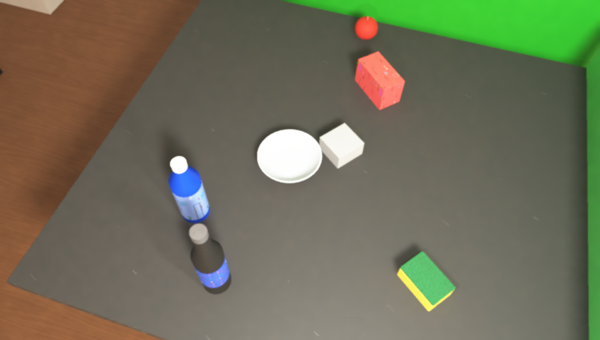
* **range to the bowl at (289, 156):** 114.9 centimeters
* **more distant of the box at (341, 145) / the bottle at (188, 191):** the box
* **viewer distance to the sponge at (425, 280):** 94.3 centimeters
